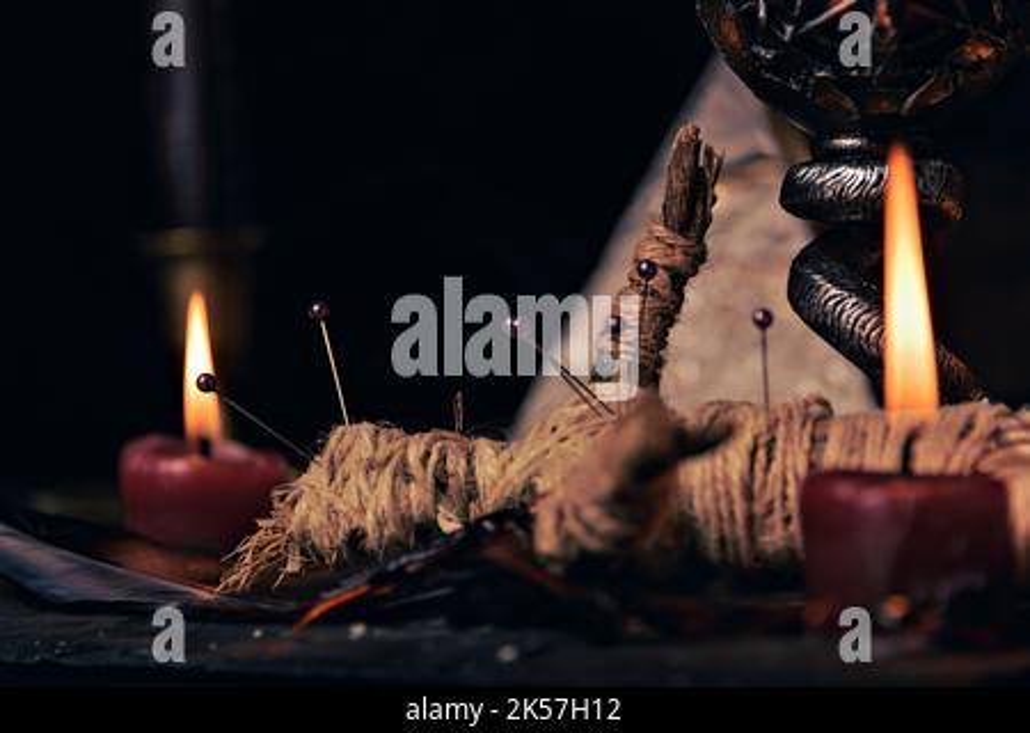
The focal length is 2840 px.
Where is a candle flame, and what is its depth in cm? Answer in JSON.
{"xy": [905, 296], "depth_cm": 50.8}
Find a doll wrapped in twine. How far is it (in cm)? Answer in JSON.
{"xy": [456, 466], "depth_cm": 57.3}
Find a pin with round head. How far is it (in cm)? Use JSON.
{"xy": [330, 356], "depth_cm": 58.1}
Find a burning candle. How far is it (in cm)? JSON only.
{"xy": [902, 507], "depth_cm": 46.7}
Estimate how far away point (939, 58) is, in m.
0.567
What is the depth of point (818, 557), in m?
0.480
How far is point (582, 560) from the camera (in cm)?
48.7
